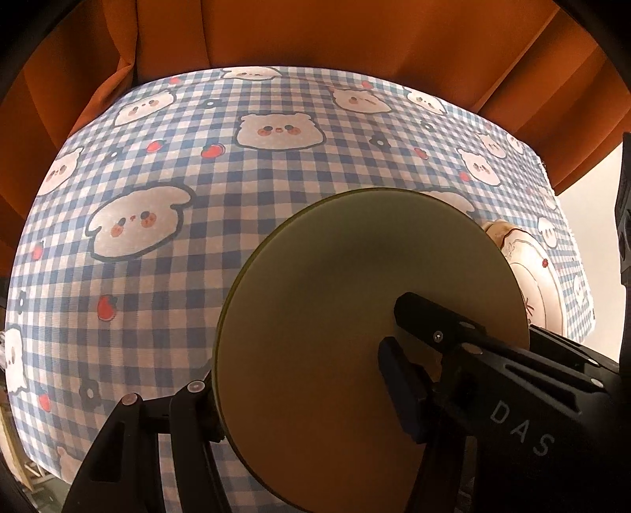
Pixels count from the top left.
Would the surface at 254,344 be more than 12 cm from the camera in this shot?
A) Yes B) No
B
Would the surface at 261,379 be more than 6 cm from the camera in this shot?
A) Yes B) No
A
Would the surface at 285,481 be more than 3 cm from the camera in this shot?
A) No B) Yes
B
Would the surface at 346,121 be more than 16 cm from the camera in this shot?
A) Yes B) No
A
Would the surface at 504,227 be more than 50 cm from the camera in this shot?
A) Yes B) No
B
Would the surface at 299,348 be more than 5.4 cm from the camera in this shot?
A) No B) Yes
B
